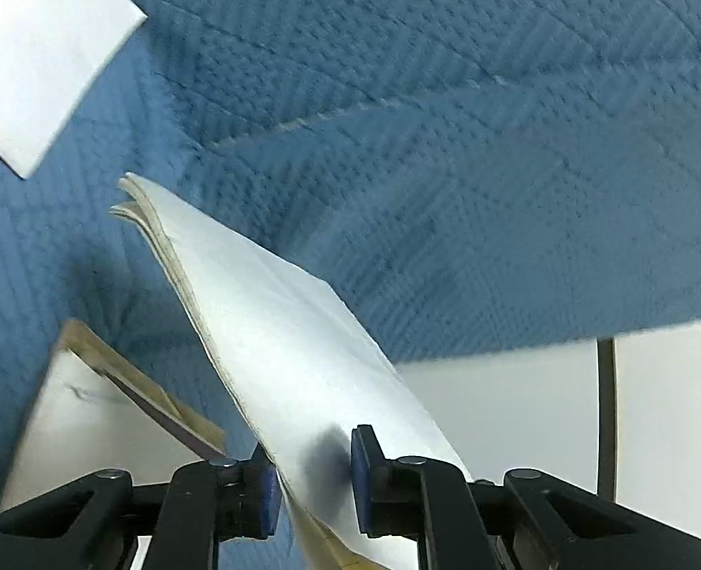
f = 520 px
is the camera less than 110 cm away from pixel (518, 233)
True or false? true
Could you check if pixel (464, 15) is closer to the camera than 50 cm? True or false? true
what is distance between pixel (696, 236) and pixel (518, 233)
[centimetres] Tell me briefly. Roughly 19 cm.
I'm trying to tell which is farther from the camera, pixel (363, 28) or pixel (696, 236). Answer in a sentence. The more distant is pixel (696, 236).
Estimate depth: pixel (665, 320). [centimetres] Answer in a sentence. Pixel (665, 320) sits about 54 cm away.
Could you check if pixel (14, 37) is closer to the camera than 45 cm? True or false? true
